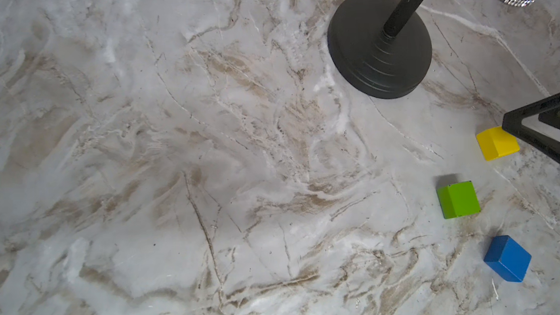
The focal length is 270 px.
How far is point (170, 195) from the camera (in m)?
0.220
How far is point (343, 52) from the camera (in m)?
0.266
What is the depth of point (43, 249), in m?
0.196
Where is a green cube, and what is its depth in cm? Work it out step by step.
Position in the image: (458, 199)
Endpoints: (440, 205), (476, 195)
Size in pixels = √((476 - 440)² + (205 - 195)²) = 37 px
Actual size ≈ 3.4 cm
Distance = focal length · actual size / size in pixels = 270 · 3.4 / 37 = 24.8 cm
